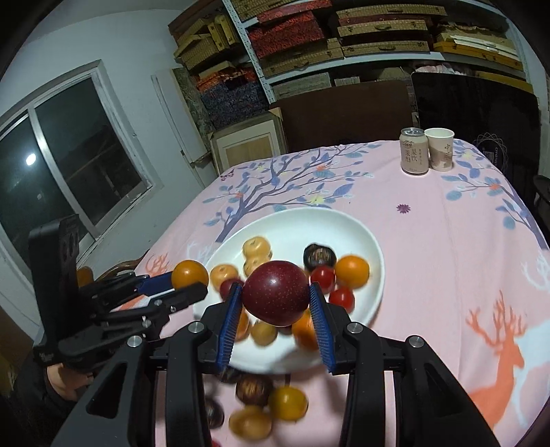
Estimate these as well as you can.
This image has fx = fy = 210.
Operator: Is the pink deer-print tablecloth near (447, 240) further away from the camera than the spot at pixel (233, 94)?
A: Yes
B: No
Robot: B
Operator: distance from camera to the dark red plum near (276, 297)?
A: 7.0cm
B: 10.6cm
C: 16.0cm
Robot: B
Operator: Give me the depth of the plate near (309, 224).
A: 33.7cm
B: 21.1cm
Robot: A
